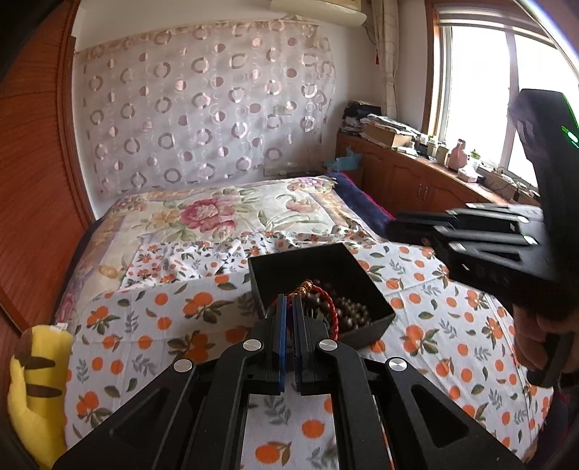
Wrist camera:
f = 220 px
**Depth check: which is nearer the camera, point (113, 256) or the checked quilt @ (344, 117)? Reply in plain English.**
I can't answer that: there isn't a checked quilt in the photo.

**Out of point (189, 273) and point (460, 168), which is closer in? Reply in plain English.**
Point (189, 273) is in front.

**Estimate the camera's range to point (427, 235). A rough figure will do. Reply in plain English.**
0.12 metres.

**Tell me how far into the scene the flowered quilt @ (224, 213) sits, measured from the camera. A rough figure will do. Reply in plain English.**
Somewhere near 0.99 metres.

**Find a black open box and give the pixel.**
(347, 260)

**Check whether the camera can see a wooden cabinet. Answer yes or no.**
Yes

